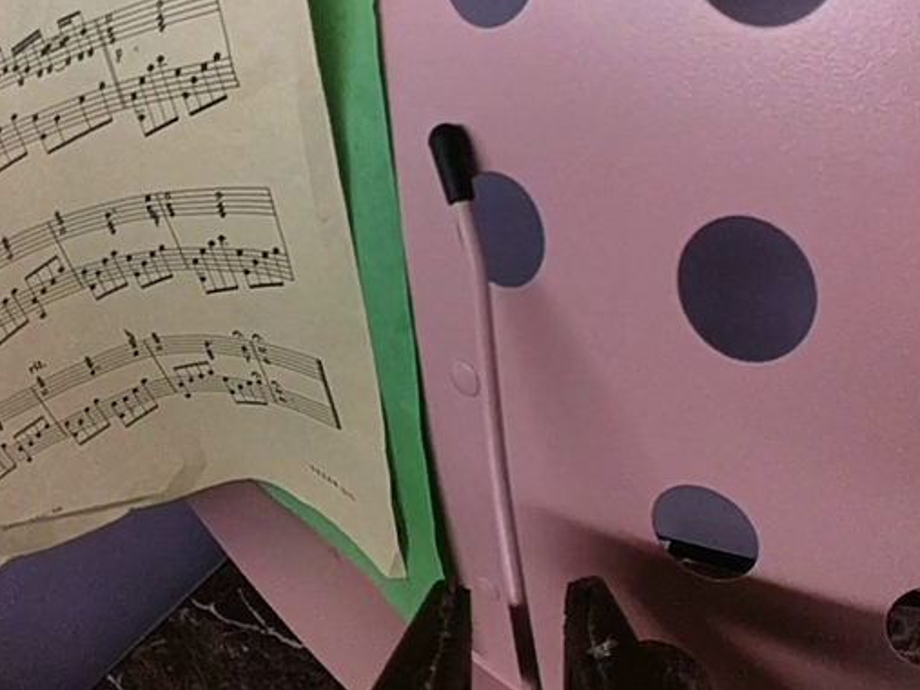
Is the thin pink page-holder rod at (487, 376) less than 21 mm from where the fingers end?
nope

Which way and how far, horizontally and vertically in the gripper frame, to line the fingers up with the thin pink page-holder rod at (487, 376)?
left: 5 mm, up: 30 mm

